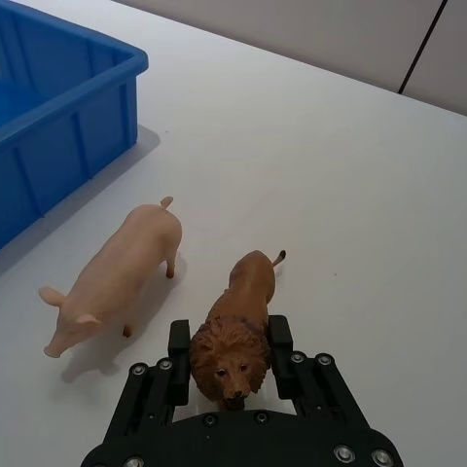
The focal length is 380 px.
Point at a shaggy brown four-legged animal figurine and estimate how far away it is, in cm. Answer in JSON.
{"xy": [230, 349], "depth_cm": 15.0}
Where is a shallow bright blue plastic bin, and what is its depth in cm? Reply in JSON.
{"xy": [21, 94], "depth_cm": 34.0}
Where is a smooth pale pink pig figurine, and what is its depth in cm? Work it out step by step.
Position in the image: (106, 289)
Edge pixels: (49, 342), (181, 230)
Span in pixels = sqrt((181 - 49)^2 + (342 - 230)^2) = 173 px
Actual span: about 8.4 cm
Distance from the camera = focal length * actual span / span in pixels = 380 * 8.4 / 173 = 18.5 cm
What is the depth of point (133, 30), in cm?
46.6
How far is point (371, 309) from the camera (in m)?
0.23
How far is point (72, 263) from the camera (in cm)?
23.1
